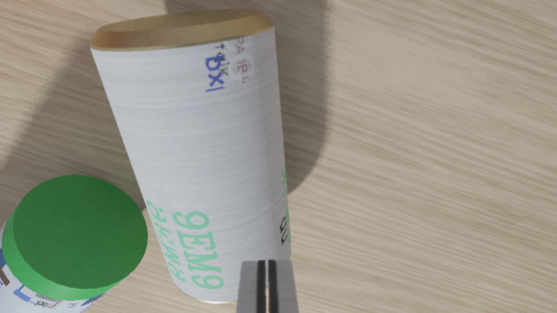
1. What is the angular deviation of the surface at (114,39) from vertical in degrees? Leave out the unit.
41
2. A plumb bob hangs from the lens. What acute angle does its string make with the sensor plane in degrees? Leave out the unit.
59
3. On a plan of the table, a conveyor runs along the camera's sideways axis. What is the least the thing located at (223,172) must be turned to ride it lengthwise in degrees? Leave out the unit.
86
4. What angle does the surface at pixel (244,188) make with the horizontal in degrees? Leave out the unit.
38
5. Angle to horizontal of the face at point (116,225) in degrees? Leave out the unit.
90
